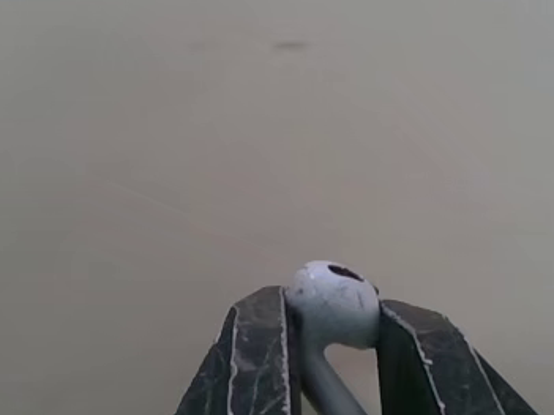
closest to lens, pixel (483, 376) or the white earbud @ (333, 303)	pixel (483, 376)
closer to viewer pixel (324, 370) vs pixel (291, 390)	pixel (291, 390)
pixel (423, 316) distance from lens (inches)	3.3
